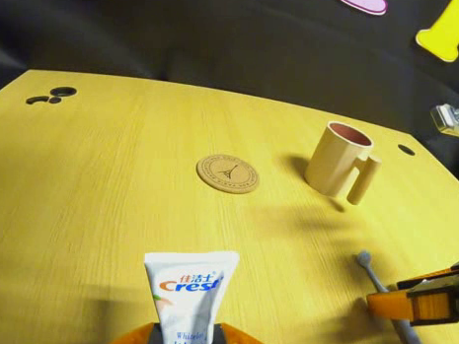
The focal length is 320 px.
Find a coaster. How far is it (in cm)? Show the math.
Pixel: (225, 171)
Edges: (197, 163), (258, 183)
Apparent size = √((258 - 197)² + (183 - 163)²) = 64 px
Physical size ≈ 9.2 cm
Depth = focal length · physical size / apparent size = 320 · 9.2 / 64 = 46.0 cm
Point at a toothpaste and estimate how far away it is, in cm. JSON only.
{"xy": [190, 277], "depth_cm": 13.2}
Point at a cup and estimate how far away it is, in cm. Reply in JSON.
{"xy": [344, 156], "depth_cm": 40.6}
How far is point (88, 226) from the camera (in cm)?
31.9
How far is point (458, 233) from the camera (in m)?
0.46
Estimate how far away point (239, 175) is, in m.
0.44
